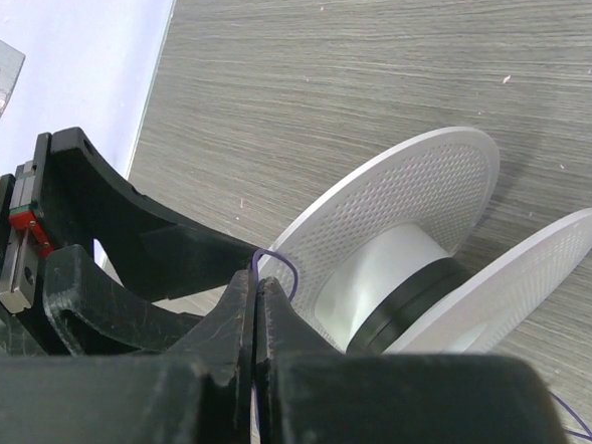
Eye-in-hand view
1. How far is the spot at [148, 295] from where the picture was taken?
0.226 m
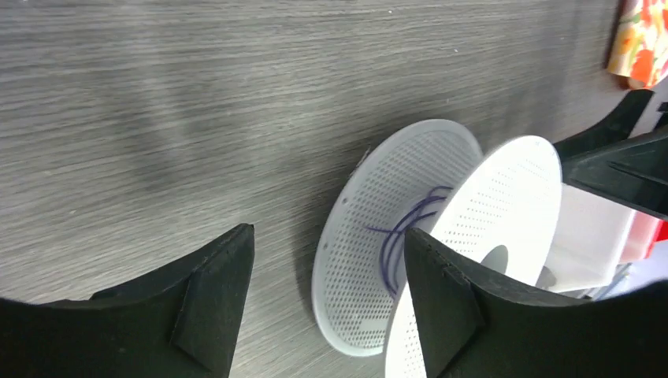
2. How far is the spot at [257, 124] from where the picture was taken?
0.183 m
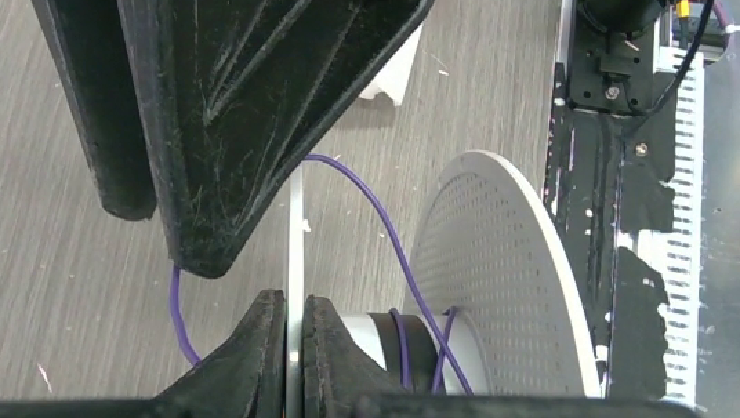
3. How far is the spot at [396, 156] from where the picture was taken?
0.520 m
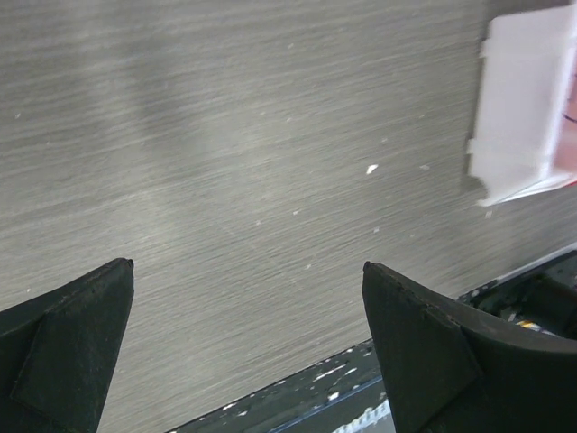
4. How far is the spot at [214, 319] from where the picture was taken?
0.332 m
